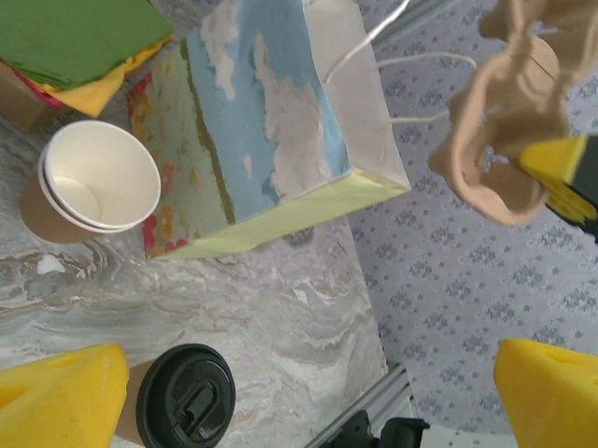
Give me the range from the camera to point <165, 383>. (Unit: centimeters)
Approx. 27.6 centimetres
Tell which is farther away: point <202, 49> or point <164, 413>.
Point <202, 49>
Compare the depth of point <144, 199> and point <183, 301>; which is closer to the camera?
Point <144, 199>
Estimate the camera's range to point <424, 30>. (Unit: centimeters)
Approx. 79.1 centimetres
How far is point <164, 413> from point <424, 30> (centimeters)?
Approx. 85.2 centimetres
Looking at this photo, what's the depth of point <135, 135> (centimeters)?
Approx. 42.9 centimetres
